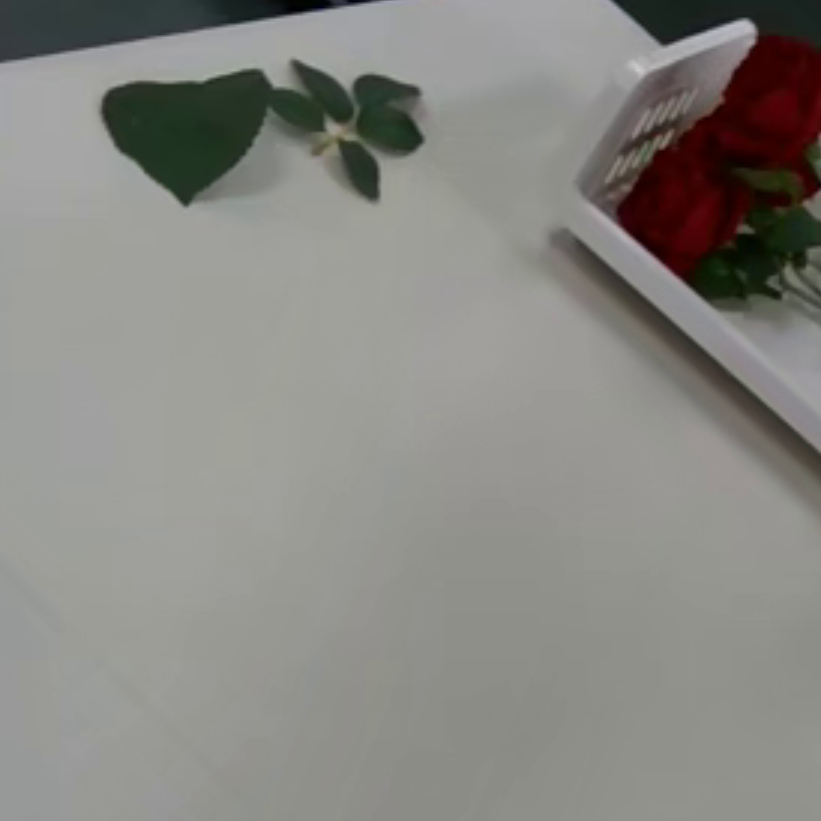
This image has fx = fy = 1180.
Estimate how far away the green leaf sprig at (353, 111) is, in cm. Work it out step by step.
Actual size ≈ 8.9 cm
Edge pixels: (294, 62), (405, 154)
Size in the image = √((405 − 294)² + (154 − 62)²) = 144 px
Depth = focal length × actual size / size in the image = 1180 × 8.9 / 144 = 72.9 cm
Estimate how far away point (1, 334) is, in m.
0.49
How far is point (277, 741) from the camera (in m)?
0.44
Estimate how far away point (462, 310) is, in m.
0.68
